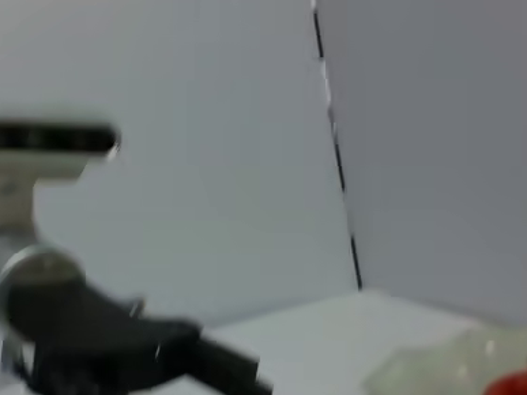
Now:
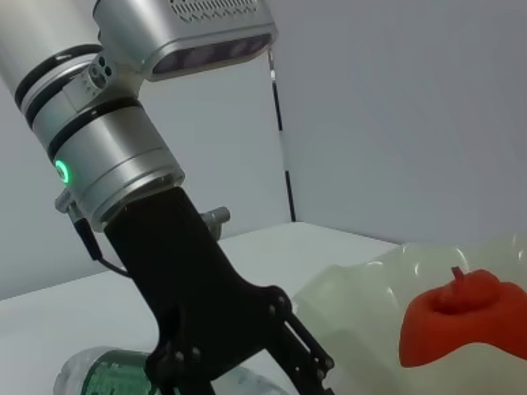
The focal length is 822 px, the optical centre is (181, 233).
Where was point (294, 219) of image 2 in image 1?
[361, 287]
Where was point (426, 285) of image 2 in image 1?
[503, 368]
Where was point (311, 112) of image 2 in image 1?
[375, 182]
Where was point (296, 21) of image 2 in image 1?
[358, 93]
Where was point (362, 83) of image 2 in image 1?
[428, 155]
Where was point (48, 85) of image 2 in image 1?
moved
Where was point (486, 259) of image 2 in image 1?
out of view
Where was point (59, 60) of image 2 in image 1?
moved
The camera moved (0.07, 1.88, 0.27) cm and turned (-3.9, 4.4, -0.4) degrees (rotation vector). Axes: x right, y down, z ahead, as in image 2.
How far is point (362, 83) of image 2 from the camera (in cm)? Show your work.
In image 1: (428, 155)
Lens distortion: small
With the camera's turn undone = (428, 155) rotated by (3.9, -4.4, 0.4) degrees = (363, 102)
Shift in y = 102 − 83 = 19 px
Pixels from centre = 102 − 233 = -131 px
Depth = (focal length × move down − pixels from centre × move ahead) ÷ shift = (822 × 1.88 − (-131) × 0.27) ÷ 19 = (1545.36 − (-35.37)) ÷ 19 = 1580.73 ÷ 19 = 83.2 cm
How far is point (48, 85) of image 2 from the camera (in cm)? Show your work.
In image 1: it moved, so can't triangulate
Depth ≈ 42.1 cm
